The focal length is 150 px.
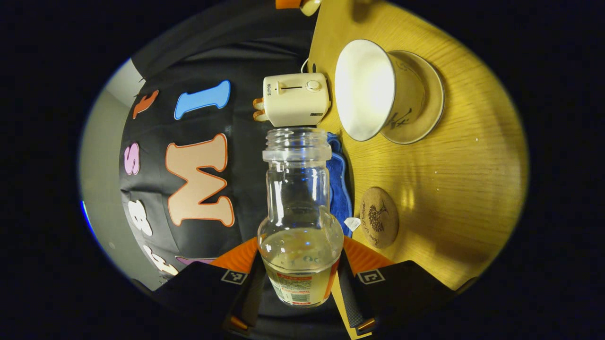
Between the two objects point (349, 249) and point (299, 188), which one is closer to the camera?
point (299, 188)

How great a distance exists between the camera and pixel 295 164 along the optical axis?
80mm

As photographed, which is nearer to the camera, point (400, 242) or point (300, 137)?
point (300, 137)

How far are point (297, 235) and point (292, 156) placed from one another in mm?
53

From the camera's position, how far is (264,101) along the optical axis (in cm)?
27.6

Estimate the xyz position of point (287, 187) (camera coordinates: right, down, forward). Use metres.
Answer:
(-0.008, 0.009, 0.083)

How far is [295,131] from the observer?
0.257 feet

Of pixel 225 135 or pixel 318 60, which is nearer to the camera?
pixel 318 60

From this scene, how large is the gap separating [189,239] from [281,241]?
0.64 metres

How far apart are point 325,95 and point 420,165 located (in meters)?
0.26

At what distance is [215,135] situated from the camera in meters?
0.44

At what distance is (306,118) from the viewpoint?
35.5 cm

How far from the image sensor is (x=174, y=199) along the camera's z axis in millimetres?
414

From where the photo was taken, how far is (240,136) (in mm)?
455

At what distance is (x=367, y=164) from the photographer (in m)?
0.20

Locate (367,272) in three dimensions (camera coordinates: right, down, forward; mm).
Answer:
(39, 68, 67)

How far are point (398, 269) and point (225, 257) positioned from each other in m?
0.12
